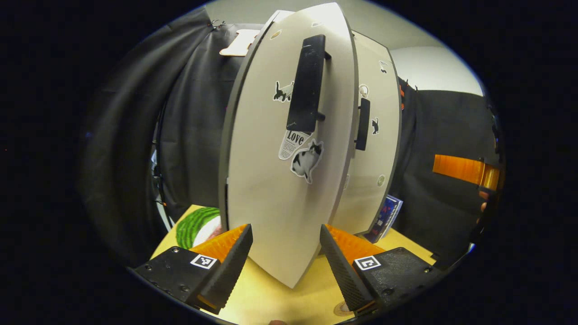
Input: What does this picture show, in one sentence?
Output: A gripper with black and orange fingers is facing pale, sticker-decorated panels with black handles on a tabletop.
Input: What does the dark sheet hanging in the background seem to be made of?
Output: Black fabric
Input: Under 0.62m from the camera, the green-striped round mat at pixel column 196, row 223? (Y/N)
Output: Y
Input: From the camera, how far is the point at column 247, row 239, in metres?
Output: ~0.117m
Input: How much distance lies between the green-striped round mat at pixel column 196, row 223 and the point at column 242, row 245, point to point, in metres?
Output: ~0.376m
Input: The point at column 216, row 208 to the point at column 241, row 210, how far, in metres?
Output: ~0.292m
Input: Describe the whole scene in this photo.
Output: A fisheye view shows a pale cabinet-like piece with black handles and stickers standing on a light yellow-brown tabletop. Two black and orange gripper fingers with square printed markers reach in from the bottom, and a round green and red item lies to the left. Dark cloth hangs around the back and sides.
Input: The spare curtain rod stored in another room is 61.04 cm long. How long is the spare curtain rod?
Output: 61.04 cm
